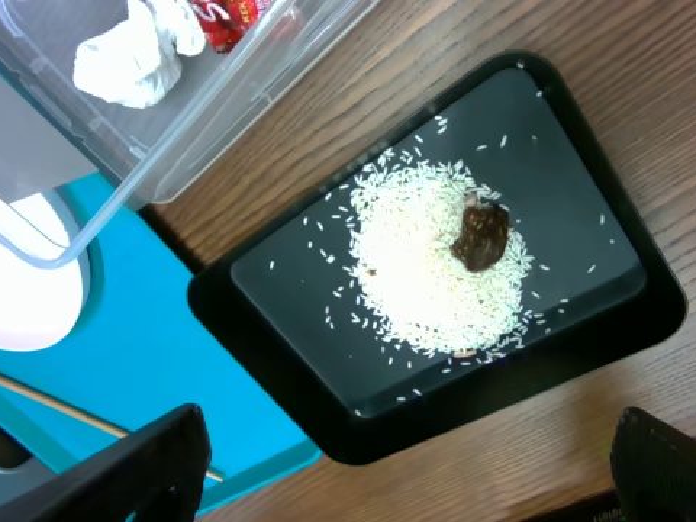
tool tip to the rice at pixel (445, 309) (centimetres): 24
the black tray at pixel (348, 396) z distance from camera (centimetres): 38
L/R of the black tray at pixel (348, 396) w.r.t. gripper: left
